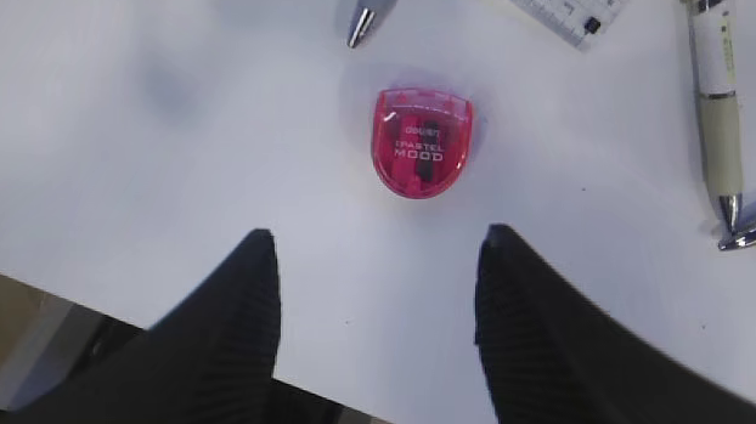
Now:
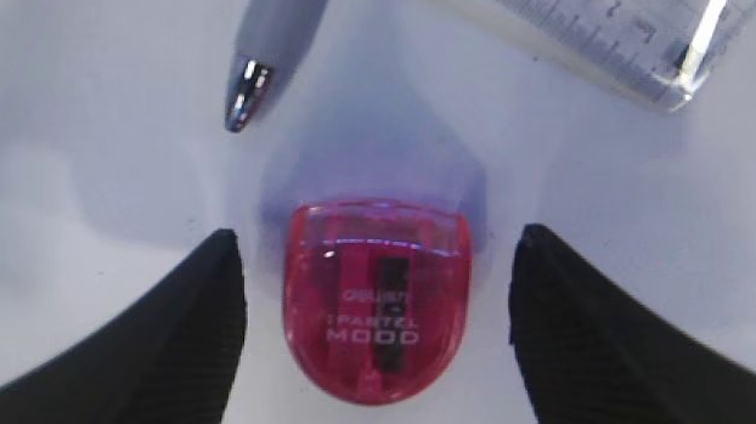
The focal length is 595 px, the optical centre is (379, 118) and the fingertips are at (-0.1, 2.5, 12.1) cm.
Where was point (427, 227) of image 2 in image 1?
[450, 103]
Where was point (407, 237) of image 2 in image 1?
[439, 106]
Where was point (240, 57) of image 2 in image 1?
[359, 7]
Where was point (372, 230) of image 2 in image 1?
[420, 102]
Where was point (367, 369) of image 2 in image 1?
[413, 175]
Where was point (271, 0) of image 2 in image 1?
out of view
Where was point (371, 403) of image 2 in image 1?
[414, 197]
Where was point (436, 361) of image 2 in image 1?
[451, 174]
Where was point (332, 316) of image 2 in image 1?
[398, 141]
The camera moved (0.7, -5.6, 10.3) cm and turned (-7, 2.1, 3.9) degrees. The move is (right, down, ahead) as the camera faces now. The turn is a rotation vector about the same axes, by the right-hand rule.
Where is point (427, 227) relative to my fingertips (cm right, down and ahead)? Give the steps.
Match in image 1: (450, 103)
Lens distortion: small
With the camera's turn undone = (450, 103) rotated by (7, -2.1, -3.9) degrees = (425, 26)
Disparity in y = 26 − 227 = -201 px
Pixels from centre = 26 − 118 = -92 px
Depth = (focal length × move down − pixels from centre × move ahead) / disparity = (595 × (-5.6) − (-92) × 10.3) / (-201) = (-3332 − (-947.6)) / (-201) = -2384.4 / (-201) = 11.9 cm
Right of the camera = (x − centre x) × depth / focal length = (427 − 379) × 11.9 / 595 = 1.0 cm
Down from the camera = (y − centre y) × depth / focal length = (227 − 118) × 11.9 / 595 = 2.2 cm
From the fingertips = (right, down, depth) − fingertips = (1.0, 2.2, 11.9) − (-0.1, 2.5, 12.1) = (1.1, -0.3, -0.2) cm
Between the fingers? yes
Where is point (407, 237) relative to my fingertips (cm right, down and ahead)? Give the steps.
Match in image 1: (439, 106)
Lens distortion: small
With the camera's turn undone = (439, 106) rotated by (7, -2.1, -3.9) degrees = (414, 30)
Disparity in y = 30 − 237 = -207 px
Pixels from centre = 30 − 118 = -88 px
Depth = (focal length × move down − pixels from centre × move ahead) / disparity = (595 × (-5.6) − (-88) × 10.3) / (-207) = (-3332 − (-906.4)) / (-207) = -2425.6 / (-207) = 11.7 cm
Right of the camera = (x − centre x) × depth / focal length = (407 − 379) × 11.7 / 595 = 0.6 cm
Down from the camera = (y − centre y) × depth / focal length = (237 − 118) × 11.7 / 595 = 2.3 cm
From the fingertips = (right, down, depth) − fingertips = (0.6, 2.3, 11.7) − (-0.1, 2.5, 12.1) = (0.7, -0.2, -0.4) cm
Between the fingers? yes
